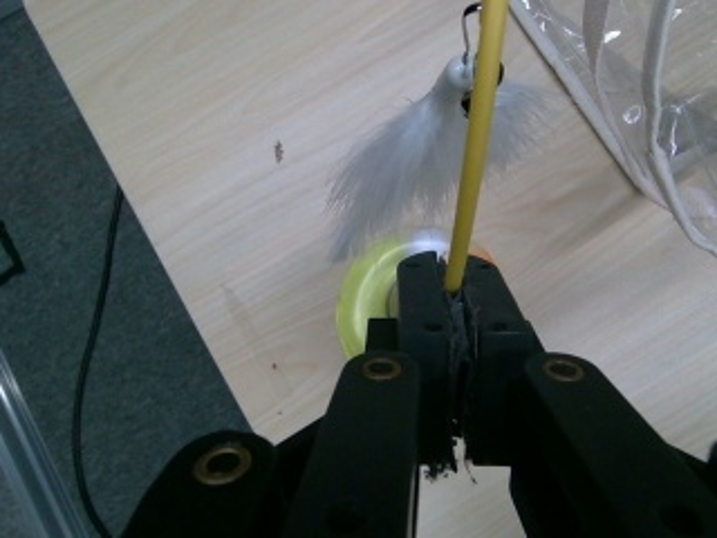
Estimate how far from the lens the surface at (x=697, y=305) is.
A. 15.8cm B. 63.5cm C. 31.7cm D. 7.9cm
C. 31.7cm

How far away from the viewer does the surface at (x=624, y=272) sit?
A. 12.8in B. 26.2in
A. 12.8in

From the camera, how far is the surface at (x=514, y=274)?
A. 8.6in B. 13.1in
B. 13.1in

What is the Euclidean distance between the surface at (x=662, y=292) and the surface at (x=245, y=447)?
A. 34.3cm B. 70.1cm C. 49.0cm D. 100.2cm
A. 34.3cm

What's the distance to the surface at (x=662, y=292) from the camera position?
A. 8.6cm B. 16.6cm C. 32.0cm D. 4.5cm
C. 32.0cm

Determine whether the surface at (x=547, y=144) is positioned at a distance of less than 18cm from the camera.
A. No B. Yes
A. No

